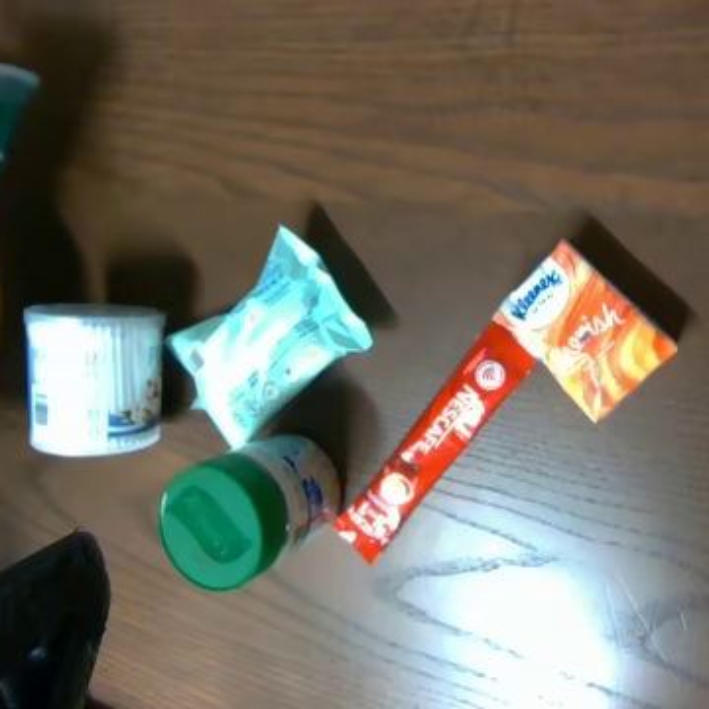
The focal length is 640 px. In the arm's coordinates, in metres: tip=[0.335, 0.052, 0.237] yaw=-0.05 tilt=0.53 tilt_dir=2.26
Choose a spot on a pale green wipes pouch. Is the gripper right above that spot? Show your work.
Pale green wipes pouch: at (253, 355)
Going straight down, the gripper lands at: (593, 408)
Error right in the image ≈ -0.189 m
Error up in the image ≈ 0.021 m
Image right, in the arm's axes = (cos(yaw), sin(yaw)) = (cos(-0.05), sin(-0.05)) = (0.999, -0.050)
Image up, in the arm's axes = (-sin(yaw), cos(yaw)) = (0.050, 0.999)
Move = error right * image right + error up * image up = -0.189 * (0.999, -0.050) + 0.021 * (0.050, 0.999) = (-0.188, 0.030) m
Target = tip + move = (0.335, 0.052) + (-0.188, 0.030) = (0.147, 0.082) m
Distance to move = sqrt((-0.188)^2 + 0.030^2) = 0.190 m
Lined up (within 0.02 m)? 0.190 >= 0.02, so no
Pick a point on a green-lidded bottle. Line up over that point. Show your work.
Green-lidded bottle: at (253, 499)
Going straight down, the gripper lands at: (593, 408)
Error right in the image ≈ -0.154 m
Error up in the image ≈ -0.047 m
Image right, in the arm's axes = (cos(yaw), sin(yaw)) = (cos(-0.05), sin(-0.05)) = (0.999, -0.050)
Image up, in the arm's axes = (-sin(yaw), cos(yaw)) = (0.050, 0.999)
Move = error right * image right + error up * image up = -0.154 * (0.999, -0.050) + (-0.047) * (0.050, 0.999) = (-0.156, -0.039) m
Target = tip + move = (0.335, 0.052) + (-0.156, -0.039) = (0.179, 0.013) m
Distance to move = sqrt((-0.156)^2 + (-0.039)^2) = 0.161 m
Lined up already (within 0.02 m)? 0.161 >= 0.02, so no
